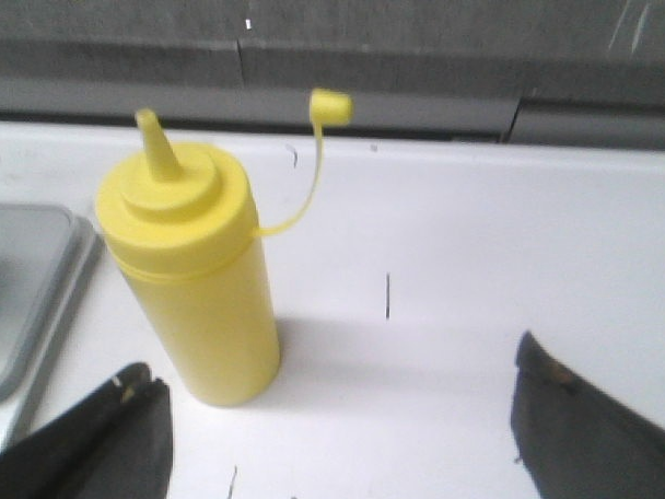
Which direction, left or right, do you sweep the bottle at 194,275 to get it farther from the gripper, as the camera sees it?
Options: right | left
left
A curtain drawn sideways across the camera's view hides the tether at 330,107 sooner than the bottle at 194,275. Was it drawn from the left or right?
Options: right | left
right
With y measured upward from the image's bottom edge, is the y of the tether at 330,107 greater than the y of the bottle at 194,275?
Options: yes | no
yes
